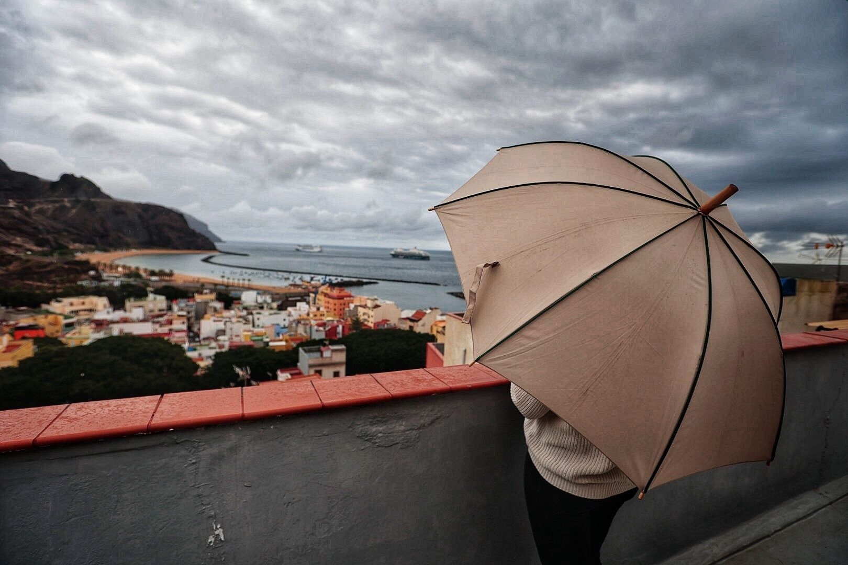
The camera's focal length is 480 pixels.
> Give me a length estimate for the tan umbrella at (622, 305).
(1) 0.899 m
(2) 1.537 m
1
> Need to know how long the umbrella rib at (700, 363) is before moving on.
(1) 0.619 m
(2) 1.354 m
1
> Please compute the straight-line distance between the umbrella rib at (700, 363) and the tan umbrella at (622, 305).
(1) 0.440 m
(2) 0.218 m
2
